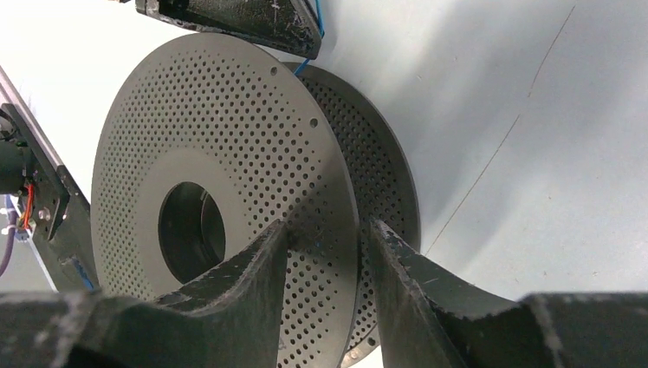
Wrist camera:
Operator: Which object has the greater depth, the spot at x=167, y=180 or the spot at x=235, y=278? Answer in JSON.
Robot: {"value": "spot at x=167, y=180"}
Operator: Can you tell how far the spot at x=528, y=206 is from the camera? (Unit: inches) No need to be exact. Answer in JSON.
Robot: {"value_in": 6}
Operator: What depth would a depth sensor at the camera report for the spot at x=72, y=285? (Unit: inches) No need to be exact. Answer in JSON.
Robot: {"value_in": 16}
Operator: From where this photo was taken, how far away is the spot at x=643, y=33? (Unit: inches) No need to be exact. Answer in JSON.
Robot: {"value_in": 5}
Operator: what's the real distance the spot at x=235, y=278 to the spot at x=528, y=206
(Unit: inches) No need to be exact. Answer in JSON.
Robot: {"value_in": 5}
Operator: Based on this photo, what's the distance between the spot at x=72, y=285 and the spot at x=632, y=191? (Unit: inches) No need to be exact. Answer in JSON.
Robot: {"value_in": 19}
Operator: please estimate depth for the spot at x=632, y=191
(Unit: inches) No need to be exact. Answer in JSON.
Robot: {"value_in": 6}
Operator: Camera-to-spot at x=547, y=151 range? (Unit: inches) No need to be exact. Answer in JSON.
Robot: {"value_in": 6}
